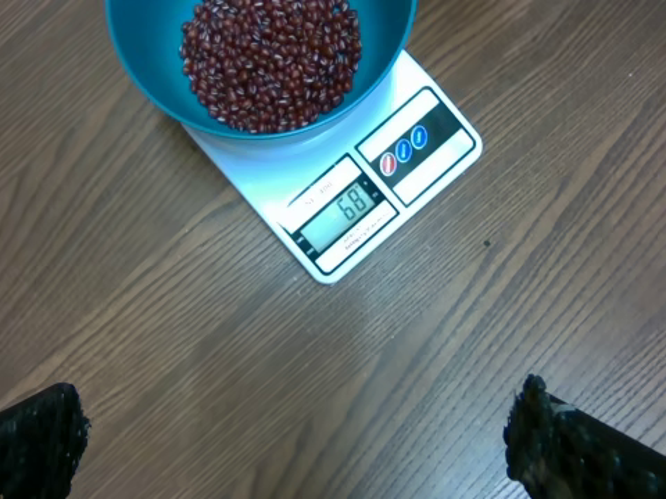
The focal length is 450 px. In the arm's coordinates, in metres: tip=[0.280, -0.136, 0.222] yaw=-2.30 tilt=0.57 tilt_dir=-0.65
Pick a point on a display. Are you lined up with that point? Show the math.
Display: at (353, 205)
Spot straight below the gripper: (319, 332)
Offset right in the image: about 0.023 m
Offset up in the image: about 0.088 m
Image right, in the arm's axes = (cos(yaw), sin(yaw)) = (cos(-2.30), sin(-2.30)) = (-0.666, -0.746)
Image up, in the arm's axes = (-sin(yaw), cos(yaw)) = (0.746, -0.666)
Move = offset right * image right + offset up * image up = 0.023 * (-0.666, -0.746) + 0.088 * (0.746, -0.666) = (0.050, -0.076) m
Target = tip + move = (0.280, -0.136) + (0.050, -0.076) = (0.330, -0.212) m
Length of the move = sqrt(0.050^2 + (-0.076)^2) = 0.091 m
Lined up (within 0.02 m)? 0.091 >= 0.02, so no
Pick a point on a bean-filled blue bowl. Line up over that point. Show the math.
Bean-filled blue bowl: at (146, 21)
Spot straight below the gripper: (319, 332)
Offset right in the image: about -0.103 m
Offset up in the image: about 0.189 m
Image right, in the arm's axes = (cos(yaw), sin(yaw)) = (cos(-2.30), sin(-2.30)) = (-0.666, -0.746)
Image up, in the arm's axes = (-sin(yaw), cos(yaw)) = (0.746, -0.666)
Move = offset right * image right + offset up * image up = -0.103 * (-0.666, -0.746) + 0.189 * (0.746, -0.666) = (0.210, -0.049) m
Target = tip + move = (0.280, -0.136) + (0.210, -0.049) = (0.490, -0.185) m
Length of the move = sqrt(0.210^2 + (-0.049)^2) = 0.216 m
Already lined up (within 0.02 m)? 0.216 >= 0.02, so no
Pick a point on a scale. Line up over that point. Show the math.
Scale: at (335, 182)
Spot straight below the gripper: (319, 332)
Offset right in the image: about 0.011 m
Offset up in the image: about 0.104 m
Image right, in the arm's axes = (cos(yaw), sin(yaw)) = (cos(-2.30), sin(-2.30)) = (-0.666, -0.746)
Image up, in the arm's axes = (-sin(yaw), cos(yaw)) = (0.746, -0.666)
Move = offset right * image right + offset up * image up = 0.011 * (-0.666, -0.746) + 0.104 * (0.746, -0.666) = (0.070, -0.077) m
Target = tip + move = (0.280, -0.136) + (0.070, -0.077) = (0.350, -0.213) m
Length of the move = sqrt(0.070^2 + (-0.077)^2) = 0.104 m
Already lined up (within 0.02 m)? 0.104 >= 0.02, so no
